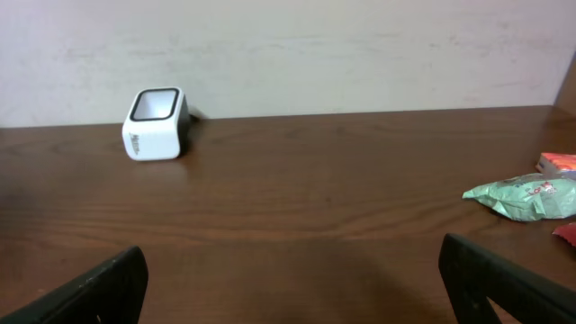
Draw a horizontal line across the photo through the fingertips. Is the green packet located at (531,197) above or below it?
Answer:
Above
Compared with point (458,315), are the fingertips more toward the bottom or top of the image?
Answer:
Top
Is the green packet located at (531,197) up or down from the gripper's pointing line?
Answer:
Down
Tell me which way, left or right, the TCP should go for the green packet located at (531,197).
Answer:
right
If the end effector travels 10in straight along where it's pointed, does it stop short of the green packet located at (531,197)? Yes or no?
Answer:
No
